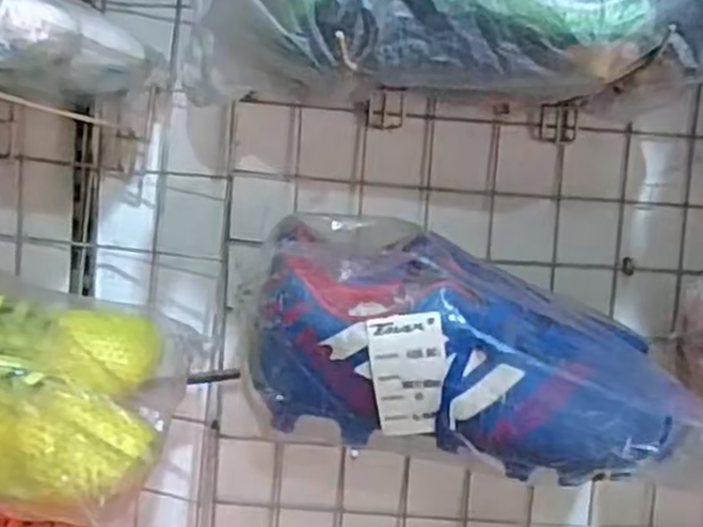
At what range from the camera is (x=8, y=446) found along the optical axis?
1.427 feet

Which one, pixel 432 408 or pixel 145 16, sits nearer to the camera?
pixel 432 408

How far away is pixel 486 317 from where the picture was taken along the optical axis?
42.8 cm

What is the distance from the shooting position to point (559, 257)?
0.605 metres

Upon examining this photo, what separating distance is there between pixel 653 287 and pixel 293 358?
31.4 centimetres

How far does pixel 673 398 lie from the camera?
17.11 inches

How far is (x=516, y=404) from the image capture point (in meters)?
0.422

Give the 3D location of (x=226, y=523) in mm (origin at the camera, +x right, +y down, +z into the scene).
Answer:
(-99, 207, 633)

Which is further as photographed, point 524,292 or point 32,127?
point 32,127

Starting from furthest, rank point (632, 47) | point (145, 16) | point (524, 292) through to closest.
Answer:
point (145, 16)
point (524, 292)
point (632, 47)

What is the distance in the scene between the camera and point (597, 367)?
445mm

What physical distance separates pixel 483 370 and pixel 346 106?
259 millimetres

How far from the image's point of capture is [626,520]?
0.623m

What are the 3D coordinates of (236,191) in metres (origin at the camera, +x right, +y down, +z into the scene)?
(-0.086, -0.054, 0.600)

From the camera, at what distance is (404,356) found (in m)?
0.425

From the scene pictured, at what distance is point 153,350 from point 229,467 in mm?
141

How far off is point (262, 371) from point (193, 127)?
23.0cm

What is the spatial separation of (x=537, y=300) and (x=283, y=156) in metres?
0.220

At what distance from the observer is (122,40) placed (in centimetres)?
50.2

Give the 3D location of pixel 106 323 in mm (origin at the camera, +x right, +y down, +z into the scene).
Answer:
(-164, 41, 539)

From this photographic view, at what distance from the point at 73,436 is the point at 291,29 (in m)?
0.251

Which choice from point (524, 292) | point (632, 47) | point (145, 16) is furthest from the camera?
point (145, 16)

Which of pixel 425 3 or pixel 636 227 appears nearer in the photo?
pixel 425 3
